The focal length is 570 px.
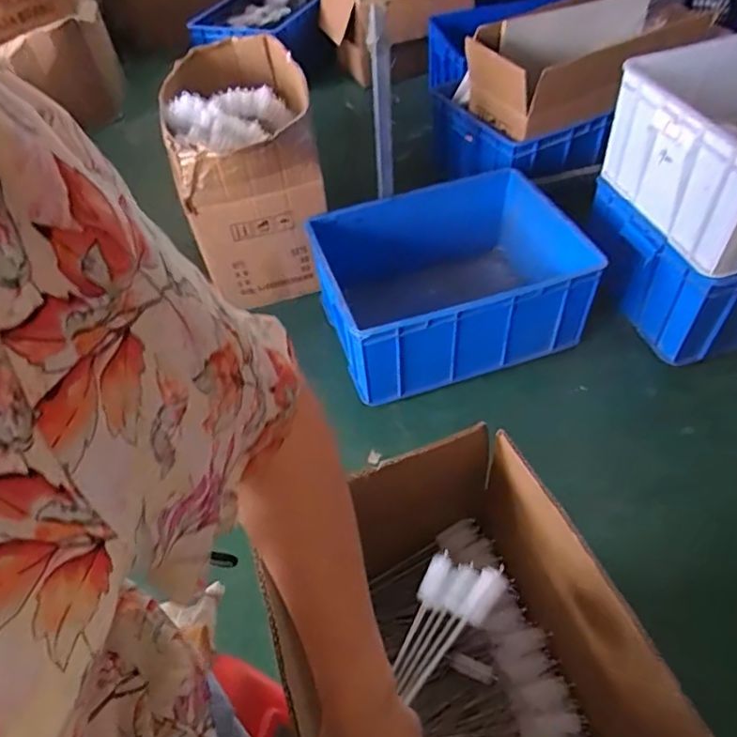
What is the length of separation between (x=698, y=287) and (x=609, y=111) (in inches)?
21.76

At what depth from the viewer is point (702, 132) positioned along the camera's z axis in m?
0.97

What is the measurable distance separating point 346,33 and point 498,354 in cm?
160.6

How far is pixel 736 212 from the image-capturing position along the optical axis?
0.96 m

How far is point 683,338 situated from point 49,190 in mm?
1271

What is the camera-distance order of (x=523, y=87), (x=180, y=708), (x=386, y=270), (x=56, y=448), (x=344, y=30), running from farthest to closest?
1. (x=344, y=30)
2. (x=386, y=270)
3. (x=523, y=87)
4. (x=180, y=708)
5. (x=56, y=448)

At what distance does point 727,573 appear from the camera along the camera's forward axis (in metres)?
1.16

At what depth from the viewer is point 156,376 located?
205mm

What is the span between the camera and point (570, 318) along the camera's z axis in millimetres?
1211

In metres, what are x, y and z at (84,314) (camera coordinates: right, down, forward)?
(-0.087, -0.016, 0.173)

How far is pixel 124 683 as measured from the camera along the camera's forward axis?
26.9 cm

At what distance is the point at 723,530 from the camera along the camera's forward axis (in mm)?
1157

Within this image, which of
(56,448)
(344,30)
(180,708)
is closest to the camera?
(56,448)

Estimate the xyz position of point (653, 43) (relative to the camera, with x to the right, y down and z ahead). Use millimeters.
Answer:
(570, -649, 1168)

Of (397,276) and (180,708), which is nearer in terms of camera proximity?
(180,708)

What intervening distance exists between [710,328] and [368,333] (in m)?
0.67

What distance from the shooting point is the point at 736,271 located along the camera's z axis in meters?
1.03

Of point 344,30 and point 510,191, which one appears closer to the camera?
point 510,191

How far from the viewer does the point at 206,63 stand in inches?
59.33

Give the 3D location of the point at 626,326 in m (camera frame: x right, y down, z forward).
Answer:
(0.580, -0.095, 1.306)

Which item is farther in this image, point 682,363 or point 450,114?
point 450,114

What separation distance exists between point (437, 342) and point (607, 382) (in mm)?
414

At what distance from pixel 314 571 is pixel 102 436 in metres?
0.22
